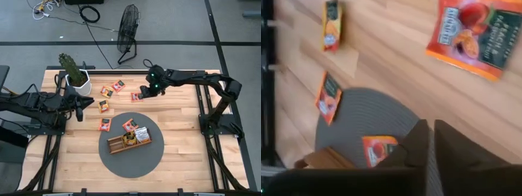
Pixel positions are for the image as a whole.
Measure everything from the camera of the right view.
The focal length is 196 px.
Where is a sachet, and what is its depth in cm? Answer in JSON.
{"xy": [478, 33], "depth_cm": 16.6}
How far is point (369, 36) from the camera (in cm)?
25.4
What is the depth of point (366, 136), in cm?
28.6
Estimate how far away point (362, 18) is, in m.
0.257
